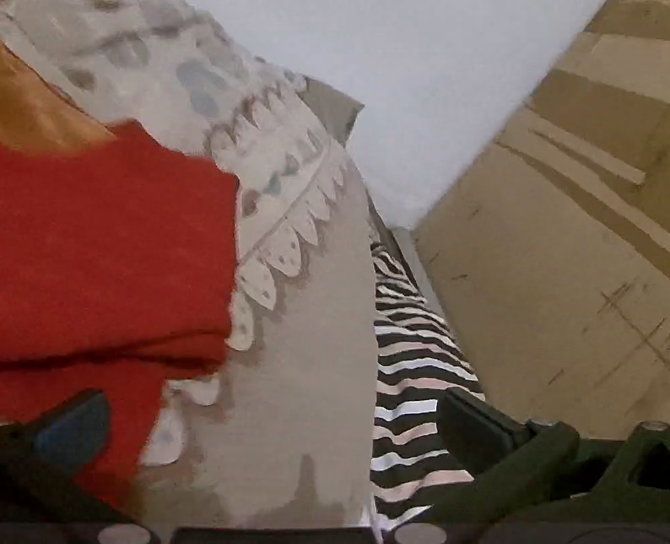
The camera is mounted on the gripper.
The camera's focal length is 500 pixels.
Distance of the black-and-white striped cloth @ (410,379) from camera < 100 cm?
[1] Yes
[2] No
1
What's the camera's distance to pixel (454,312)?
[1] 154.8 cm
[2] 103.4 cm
2
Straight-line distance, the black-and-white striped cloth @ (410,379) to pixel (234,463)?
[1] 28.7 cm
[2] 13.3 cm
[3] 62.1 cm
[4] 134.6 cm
1
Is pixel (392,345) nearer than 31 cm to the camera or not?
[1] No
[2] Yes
1
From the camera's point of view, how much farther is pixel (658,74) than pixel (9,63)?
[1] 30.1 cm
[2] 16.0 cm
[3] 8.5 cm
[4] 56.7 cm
4
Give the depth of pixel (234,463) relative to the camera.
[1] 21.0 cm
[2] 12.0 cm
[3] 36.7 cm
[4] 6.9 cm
1
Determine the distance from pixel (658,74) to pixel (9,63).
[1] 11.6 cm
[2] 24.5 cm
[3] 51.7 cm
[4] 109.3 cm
4
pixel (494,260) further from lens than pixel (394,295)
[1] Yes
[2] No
1
